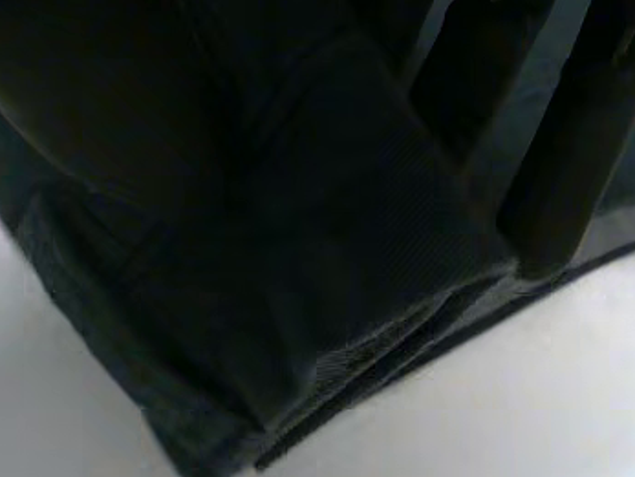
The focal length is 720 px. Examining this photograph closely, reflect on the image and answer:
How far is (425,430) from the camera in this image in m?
0.169

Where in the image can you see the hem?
(354, 282)

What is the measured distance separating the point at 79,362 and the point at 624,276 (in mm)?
151

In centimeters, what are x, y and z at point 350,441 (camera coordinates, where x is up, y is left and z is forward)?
(-4.7, -0.8, 16.4)

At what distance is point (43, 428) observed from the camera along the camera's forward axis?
15.8 cm

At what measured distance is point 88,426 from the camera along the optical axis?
158mm

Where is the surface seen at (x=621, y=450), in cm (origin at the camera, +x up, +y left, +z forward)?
(-5.5, -7.8, 18.4)

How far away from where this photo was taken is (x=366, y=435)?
0.543ft

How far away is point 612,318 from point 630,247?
2.5 cm

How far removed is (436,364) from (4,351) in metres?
0.102

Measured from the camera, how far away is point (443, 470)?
166mm

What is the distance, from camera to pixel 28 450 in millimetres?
156

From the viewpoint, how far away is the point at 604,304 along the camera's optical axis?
0.202 m

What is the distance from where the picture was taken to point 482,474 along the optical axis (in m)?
0.168
